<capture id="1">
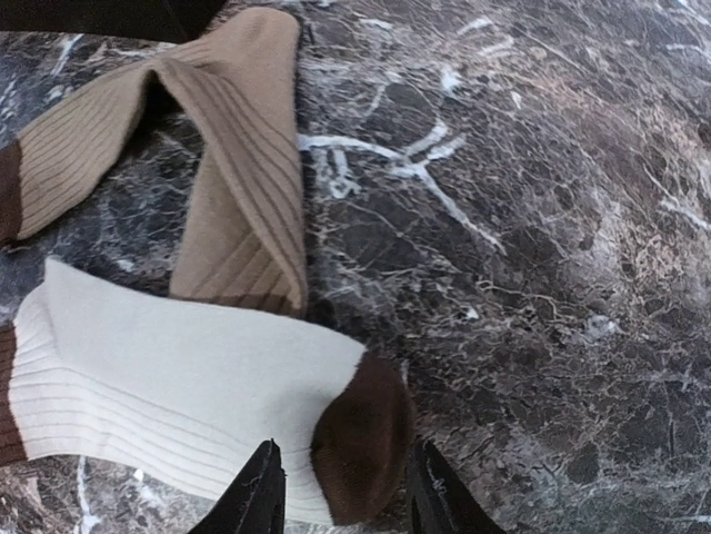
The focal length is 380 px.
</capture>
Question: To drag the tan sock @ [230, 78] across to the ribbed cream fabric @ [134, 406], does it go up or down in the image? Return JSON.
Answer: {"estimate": "down"}

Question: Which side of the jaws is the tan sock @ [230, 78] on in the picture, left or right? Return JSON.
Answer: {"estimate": "left"}

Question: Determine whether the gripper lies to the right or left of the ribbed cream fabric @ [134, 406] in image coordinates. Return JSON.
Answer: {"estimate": "right"}

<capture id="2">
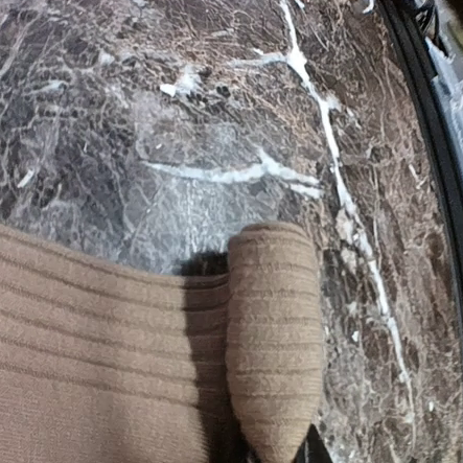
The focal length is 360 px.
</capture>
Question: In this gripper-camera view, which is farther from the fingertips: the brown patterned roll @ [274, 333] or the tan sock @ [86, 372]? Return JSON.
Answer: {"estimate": "tan sock"}

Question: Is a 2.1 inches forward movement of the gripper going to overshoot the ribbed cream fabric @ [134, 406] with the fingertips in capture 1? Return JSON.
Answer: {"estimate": true}

